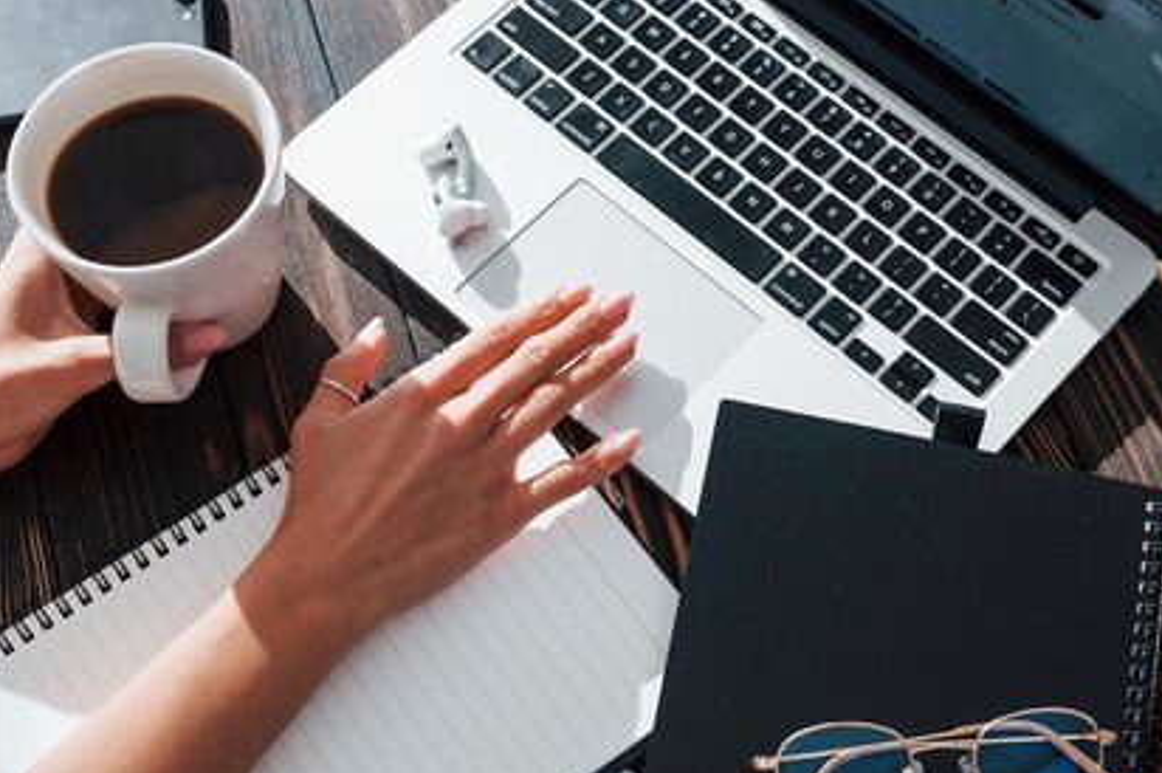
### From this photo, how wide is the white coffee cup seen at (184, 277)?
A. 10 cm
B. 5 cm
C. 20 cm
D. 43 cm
A

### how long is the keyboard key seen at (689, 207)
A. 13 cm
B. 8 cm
B

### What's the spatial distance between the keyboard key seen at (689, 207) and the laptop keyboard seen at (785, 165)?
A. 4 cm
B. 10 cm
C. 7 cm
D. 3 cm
A

